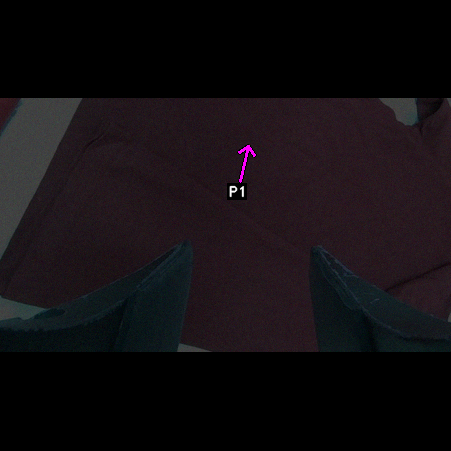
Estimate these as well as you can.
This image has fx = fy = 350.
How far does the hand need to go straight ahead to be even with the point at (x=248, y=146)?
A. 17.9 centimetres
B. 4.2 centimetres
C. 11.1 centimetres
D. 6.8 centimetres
A

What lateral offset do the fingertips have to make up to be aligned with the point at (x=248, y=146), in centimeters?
Left by 1.1 centimetres.

